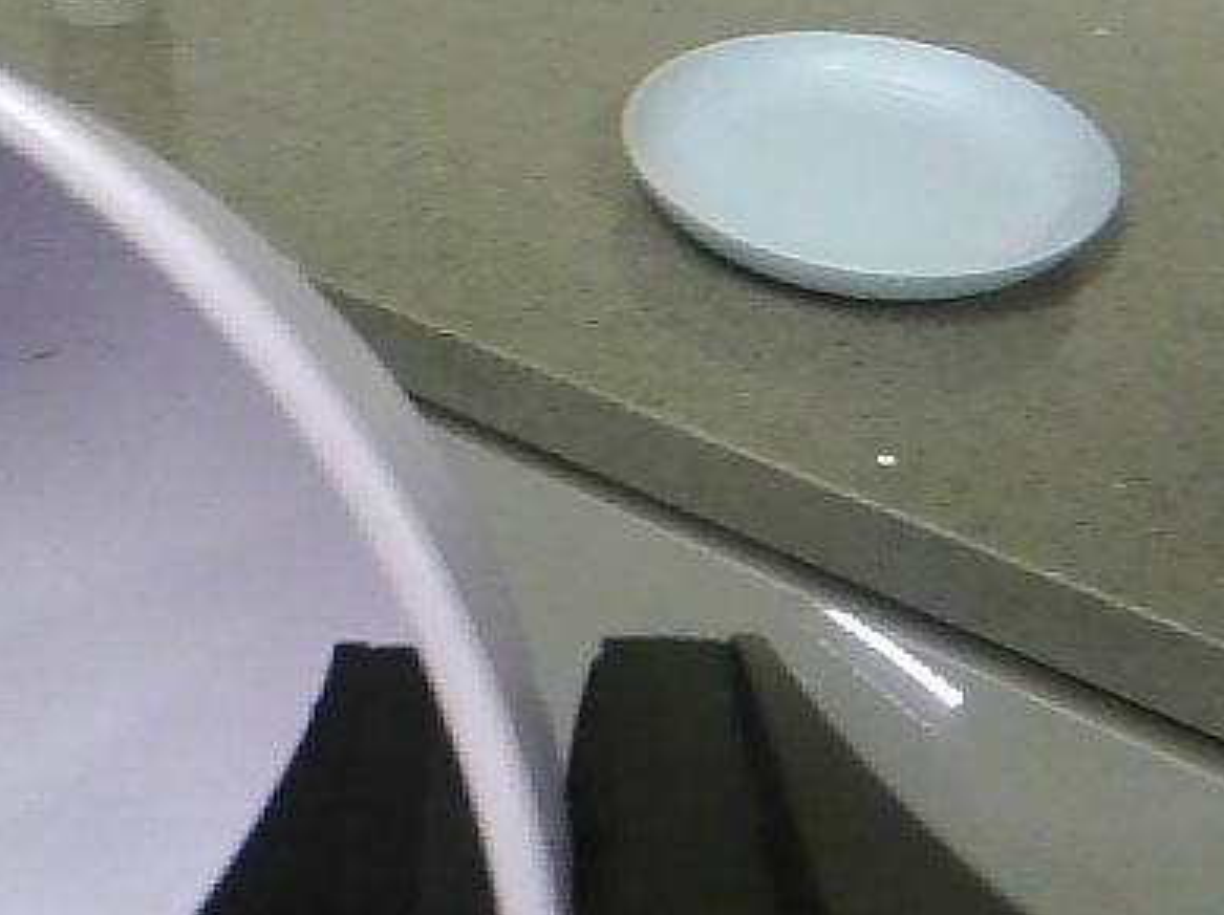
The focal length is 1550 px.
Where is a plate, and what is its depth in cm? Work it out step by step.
Pixel: (873, 168)
Edge pixels: (634, 165), (1118, 165)
Size in the image = 1118 - 634 = 484 px
Physical size ~ 22.5 cm
Depth = focal length * physical size / size in the image = 1550 * 22.5 / 484 = 72.1 cm
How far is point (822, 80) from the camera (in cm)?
79.6
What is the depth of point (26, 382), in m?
0.150
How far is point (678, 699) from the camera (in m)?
0.110
